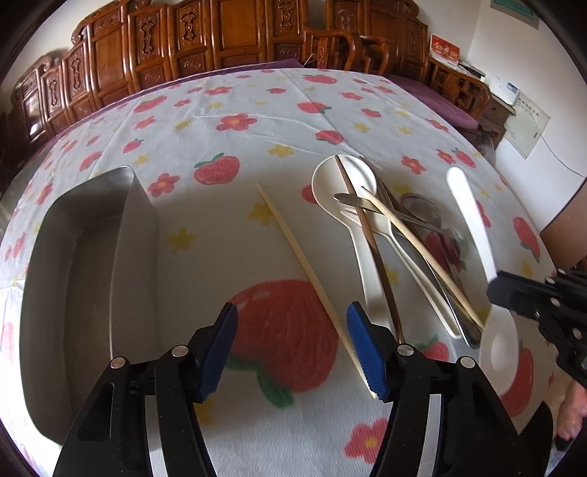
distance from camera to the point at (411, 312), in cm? 14.7
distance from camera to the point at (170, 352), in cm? 7.1
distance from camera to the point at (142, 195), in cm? 14.6
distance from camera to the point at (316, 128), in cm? 26.5
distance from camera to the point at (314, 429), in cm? 10.5
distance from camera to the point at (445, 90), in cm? 83.7
